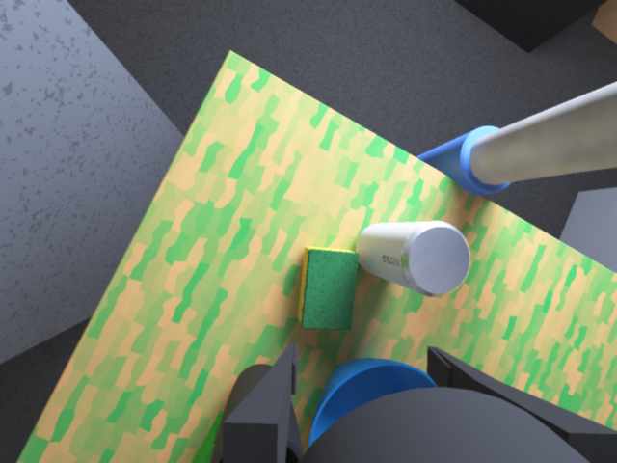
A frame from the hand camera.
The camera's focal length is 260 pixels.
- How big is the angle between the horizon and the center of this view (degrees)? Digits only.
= 80
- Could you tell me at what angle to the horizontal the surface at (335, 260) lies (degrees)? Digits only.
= 0
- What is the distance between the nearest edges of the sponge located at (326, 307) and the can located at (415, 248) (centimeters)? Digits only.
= 0.7
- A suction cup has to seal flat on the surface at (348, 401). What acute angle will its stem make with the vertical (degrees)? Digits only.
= 0
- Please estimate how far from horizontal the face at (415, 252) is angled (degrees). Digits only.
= 2
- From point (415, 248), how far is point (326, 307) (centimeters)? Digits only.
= 12.6
